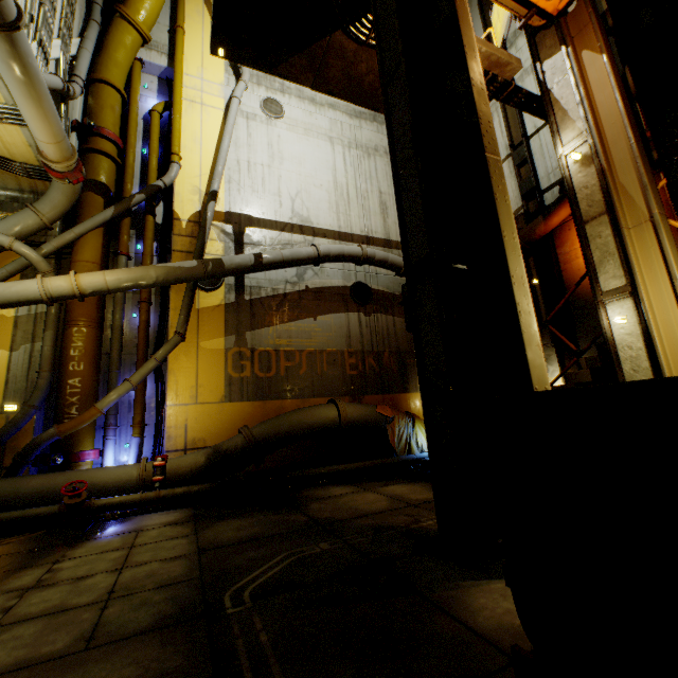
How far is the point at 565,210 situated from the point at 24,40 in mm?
10856

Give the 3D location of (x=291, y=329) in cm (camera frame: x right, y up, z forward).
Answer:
(-136, 26, 980)

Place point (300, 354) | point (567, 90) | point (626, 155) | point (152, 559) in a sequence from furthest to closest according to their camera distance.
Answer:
point (300, 354) → point (567, 90) → point (626, 155) → point (152, 559)

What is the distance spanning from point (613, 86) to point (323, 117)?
919 centimetres

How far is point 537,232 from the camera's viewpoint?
29.8 feet

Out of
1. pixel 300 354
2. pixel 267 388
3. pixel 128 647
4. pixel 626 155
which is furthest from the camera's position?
pixel 300 354

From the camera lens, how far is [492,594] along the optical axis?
2529mm

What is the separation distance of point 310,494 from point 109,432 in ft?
15.6

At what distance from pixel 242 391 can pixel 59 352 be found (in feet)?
13.7

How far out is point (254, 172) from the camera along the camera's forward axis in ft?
34.6

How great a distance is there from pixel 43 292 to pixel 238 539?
20.0ft

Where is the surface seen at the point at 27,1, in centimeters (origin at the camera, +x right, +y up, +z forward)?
(-554, 599, 602)

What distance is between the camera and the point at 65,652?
225 cm

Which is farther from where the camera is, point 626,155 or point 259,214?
point 259,214

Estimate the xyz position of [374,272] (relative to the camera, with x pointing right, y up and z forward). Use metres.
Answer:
(1.20, 2.25, 11.50)

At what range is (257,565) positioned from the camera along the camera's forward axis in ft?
11.1

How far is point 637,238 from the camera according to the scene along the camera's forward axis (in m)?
5.42

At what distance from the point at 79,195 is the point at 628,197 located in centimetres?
1141

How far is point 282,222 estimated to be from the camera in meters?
10.5

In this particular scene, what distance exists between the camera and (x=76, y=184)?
7.27 meters

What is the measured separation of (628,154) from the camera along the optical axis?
555 centimetres

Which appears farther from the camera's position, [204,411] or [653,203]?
[204,411]

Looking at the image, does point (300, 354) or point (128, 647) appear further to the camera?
point (300, 354)
